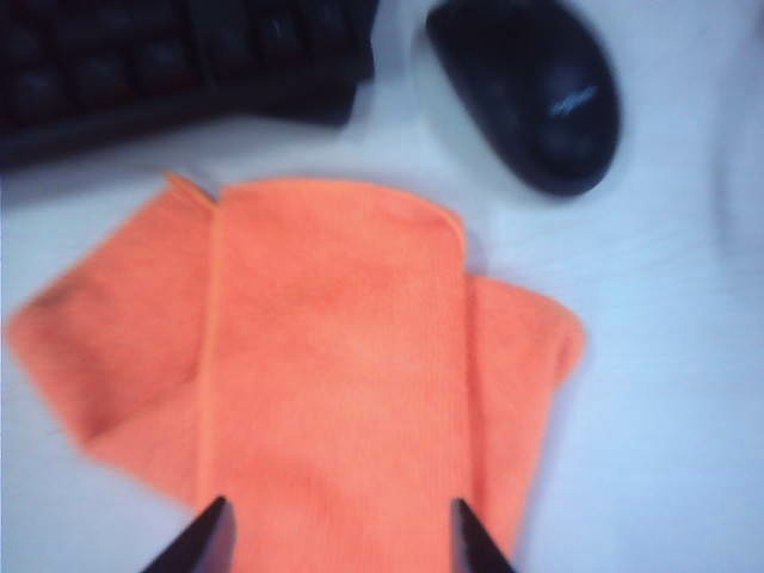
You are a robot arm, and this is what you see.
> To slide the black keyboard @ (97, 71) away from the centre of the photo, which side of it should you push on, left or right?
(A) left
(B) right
(B) right
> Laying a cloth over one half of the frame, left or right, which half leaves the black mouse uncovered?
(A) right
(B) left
(B) left
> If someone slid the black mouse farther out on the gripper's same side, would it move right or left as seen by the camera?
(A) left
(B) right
(B) right
